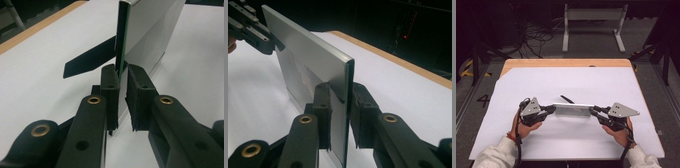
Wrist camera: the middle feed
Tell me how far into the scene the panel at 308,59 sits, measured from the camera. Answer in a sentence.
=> The panel at 308,59 lies at roughly 11.9 cm from the camera.
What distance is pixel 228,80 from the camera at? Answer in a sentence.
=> The estimated depth of pixel 228,80 from the camera is 28.0 cm.
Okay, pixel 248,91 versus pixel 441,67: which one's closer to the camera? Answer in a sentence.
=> In the comparison between pixel 248,91 and pixel 441,67, the closer to the camera is pixel 248,91.
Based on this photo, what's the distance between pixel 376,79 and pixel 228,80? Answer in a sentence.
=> In the real scene, pixel 376,79 and pixel 228,80 are separated by 31.8 cm, point to point.
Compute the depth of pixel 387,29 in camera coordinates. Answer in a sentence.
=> From the look of it, pixel 387,29 is 161.0 cm from the camera.
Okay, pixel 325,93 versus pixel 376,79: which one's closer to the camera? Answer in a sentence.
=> Of pixel 325,93 and pixel 376,79, the camera is closer to pixel 325,93.
